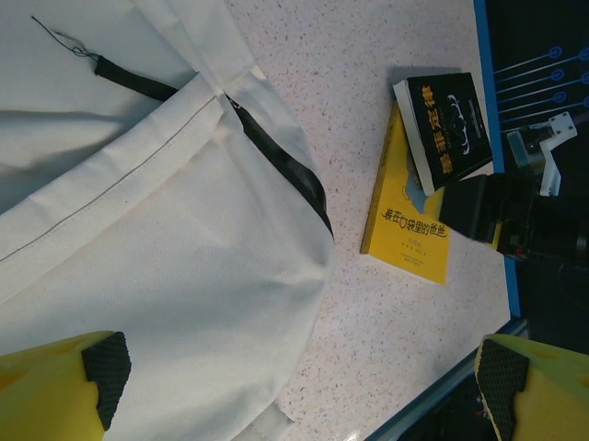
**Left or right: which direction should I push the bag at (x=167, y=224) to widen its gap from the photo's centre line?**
left

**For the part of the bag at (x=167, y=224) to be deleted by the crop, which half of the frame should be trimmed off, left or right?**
left

